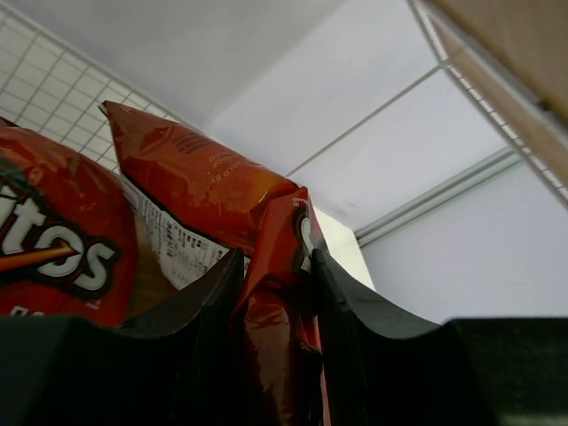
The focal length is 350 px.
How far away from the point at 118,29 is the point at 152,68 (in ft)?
0.15

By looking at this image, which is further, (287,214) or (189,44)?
(189,44)

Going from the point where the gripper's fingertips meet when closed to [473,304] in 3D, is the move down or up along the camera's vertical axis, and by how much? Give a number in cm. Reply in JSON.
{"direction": "down", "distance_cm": 13.1}

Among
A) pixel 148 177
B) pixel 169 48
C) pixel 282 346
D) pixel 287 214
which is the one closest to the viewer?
pixel 282 346

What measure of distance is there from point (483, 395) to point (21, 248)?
16.8cm

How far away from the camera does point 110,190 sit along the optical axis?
0.640 ft

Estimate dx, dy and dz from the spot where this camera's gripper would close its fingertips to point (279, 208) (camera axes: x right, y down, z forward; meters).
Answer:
(0.000, -0.022, -0.020)

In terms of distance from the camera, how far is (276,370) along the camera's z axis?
0.314 feet

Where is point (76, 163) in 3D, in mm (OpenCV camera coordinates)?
(-110, -28, 181)

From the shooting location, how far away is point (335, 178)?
1.870 feet

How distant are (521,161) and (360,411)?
26.88 inches

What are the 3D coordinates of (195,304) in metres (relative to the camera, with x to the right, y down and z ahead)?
(-0.023, 0.022, 0.087)

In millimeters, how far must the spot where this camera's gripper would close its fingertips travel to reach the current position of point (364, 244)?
618

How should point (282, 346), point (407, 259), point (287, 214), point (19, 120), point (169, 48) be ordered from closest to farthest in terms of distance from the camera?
point (282, 346), point (287, 214), point (19, 120), point (169, 48), point (407, 259)

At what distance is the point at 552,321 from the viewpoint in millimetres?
35

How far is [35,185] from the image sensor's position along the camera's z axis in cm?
15.4

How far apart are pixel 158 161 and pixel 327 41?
0.913 feet

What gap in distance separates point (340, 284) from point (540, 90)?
101 mm

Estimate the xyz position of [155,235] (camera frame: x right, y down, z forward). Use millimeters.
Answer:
(-65, 10, 174)

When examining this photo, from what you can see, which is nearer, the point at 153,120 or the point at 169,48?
the point at 153,120

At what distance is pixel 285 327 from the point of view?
102mm

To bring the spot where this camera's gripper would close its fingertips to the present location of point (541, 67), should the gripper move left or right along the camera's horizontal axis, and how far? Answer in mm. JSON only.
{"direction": "right", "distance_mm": 88}

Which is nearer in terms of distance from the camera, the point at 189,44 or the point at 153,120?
the point at 153,120

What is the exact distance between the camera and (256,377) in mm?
96

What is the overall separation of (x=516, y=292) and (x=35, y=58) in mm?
684

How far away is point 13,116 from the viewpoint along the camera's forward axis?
229mm

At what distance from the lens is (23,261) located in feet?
0.47
